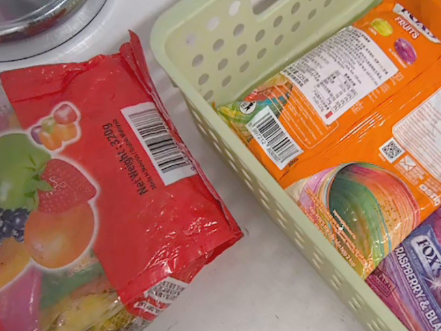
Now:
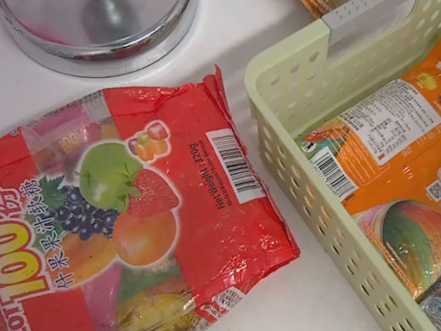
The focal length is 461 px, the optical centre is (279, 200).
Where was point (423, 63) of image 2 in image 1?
[378, 7]
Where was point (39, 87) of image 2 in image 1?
out of view
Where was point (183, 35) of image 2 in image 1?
[102, 1]
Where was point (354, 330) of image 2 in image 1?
[312, 307]
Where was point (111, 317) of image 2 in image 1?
[33, 327]
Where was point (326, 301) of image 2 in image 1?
[280, 279]
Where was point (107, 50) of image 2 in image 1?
[17, 28]
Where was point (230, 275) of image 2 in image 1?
[161, 267]
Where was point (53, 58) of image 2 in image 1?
out of view
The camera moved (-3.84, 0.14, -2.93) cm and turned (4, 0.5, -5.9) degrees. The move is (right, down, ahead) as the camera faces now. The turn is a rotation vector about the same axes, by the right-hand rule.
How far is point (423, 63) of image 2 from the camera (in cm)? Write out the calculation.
In image 1: (378, 7)
Lens distortion: small, but non-square pixels can throw off triangulation
Estimated depth: about 36.6 cm
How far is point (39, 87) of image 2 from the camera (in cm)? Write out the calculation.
In image 1: out of view, so can't triangulate
Estimated depth: about 34.4 cm
